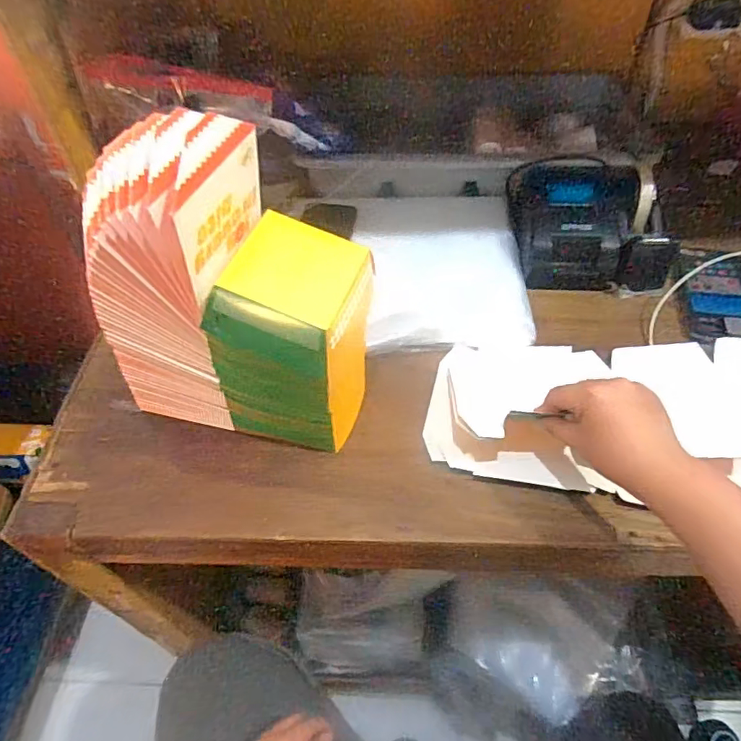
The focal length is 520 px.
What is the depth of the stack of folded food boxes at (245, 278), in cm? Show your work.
Edges: (228, 116), (228, 430)
Actual span: about 26.9 cm
Span in the image = 430 - 116 = 314 px
Depth = focal length * actual span / span in the image = 520 * 26.9 / 314 = 44.5 cm
